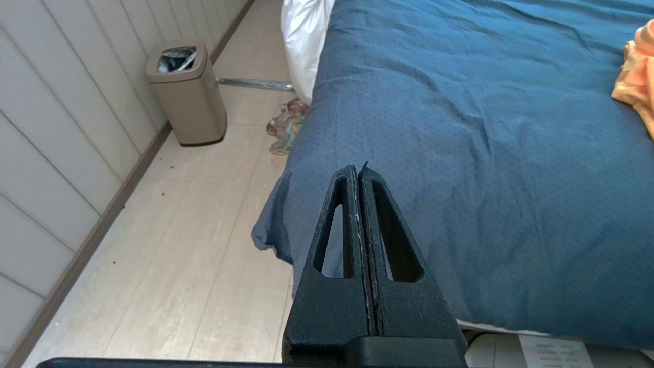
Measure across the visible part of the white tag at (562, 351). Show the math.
True size: about 10.5 cm
Edge pixels: (522, 351), (586, 351)
Apparent size = 586 - 522 = 64 px
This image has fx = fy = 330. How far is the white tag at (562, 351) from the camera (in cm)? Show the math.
Depth = focal length * true size / apparent size = 330 * 10.5 / 64 = 54.1 cm
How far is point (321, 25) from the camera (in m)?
0.838
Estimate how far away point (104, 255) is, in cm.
101.3
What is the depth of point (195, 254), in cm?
100.5
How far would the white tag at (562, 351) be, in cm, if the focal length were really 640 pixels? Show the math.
Depth = focal length * true size / apparent size = 640 * 10.5 / 64 = 105.0 cm
